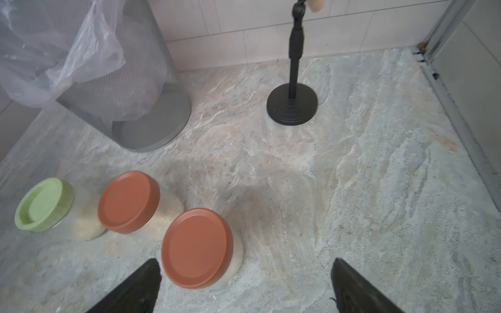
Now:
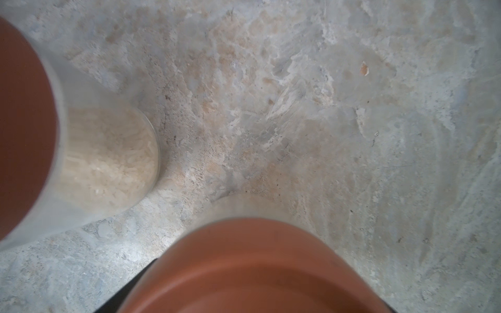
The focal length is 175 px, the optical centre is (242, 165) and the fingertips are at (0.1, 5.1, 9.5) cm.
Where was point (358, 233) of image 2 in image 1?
[278, 234]
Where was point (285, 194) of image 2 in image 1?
[240, 221]
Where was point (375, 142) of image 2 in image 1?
[278, 190]
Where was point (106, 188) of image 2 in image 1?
[162, 227]
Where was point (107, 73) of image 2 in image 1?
[164, 185]
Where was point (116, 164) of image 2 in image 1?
[167, 217]
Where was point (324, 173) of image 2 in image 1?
[256, 208]
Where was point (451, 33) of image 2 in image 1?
[302, 140]
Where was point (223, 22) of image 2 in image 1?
[208, 158]
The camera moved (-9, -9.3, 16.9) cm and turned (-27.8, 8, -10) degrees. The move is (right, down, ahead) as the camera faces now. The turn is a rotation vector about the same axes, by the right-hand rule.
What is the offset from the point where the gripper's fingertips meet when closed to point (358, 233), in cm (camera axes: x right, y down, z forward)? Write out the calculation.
In image 1: (278, 234)
Lens distortion: small
Without the rotation = (278, 234) rotated by (27.8, -8, 10) degrees = (247, 148)
Disparity in x = 247 − 358 = -111 px
Pixels from centre = 247 − 242 = 5 px
Depth = (focal length × move right − pixels from centre × move ahead) ÷ disparity = (175 × (-9) − 5 × 16.9) ÷ (-111) = (-1575 − 84.5) ÷ (-111) = -1659.5 ÷ (-111) = 15.0 cm
Right of the camera ≈ 9.9 cm
Down from the camera ≈ 5.4 cm
From the fingertips = (right, down, depth) − fingertips = (9.9, 5.4, 15.0) − (0.1, 5.1, 9.5) = (9.8, 0.3, 5.5) cm
Would closing now pinch that exact spot? no
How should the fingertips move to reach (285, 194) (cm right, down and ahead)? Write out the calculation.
In image 1: (240, 221)
Lens distortion: small
Without the rotation = (240, 221) rotated by (27.8, -8, 10) degrees = (213, 131)
Disparity in x = 213 − 285 = -72 px
Pixels from centre = 213 − 242 = -29 px
Depth = (focal length × move right − pixels from centre × move ahead) ÷ disparity = (175 × (-9) − (-29) × 16.9) ÷ (-72) = (-1575 − (-490.1)) ÷ (-72) = -1084.9 ÷ (-72) = 15.1 cm
Right of the camera ≈ 3.7 cm
Down from the camera ≈ 2.3 cm
From the fingertips = (right, down, depth) − fingertips = (3.7, 2.3, 15.1) − (0.1, 5.1, 9.5) = (3.6, -2.8, 5.6) cm
Would closing now pinch that exact spot? no
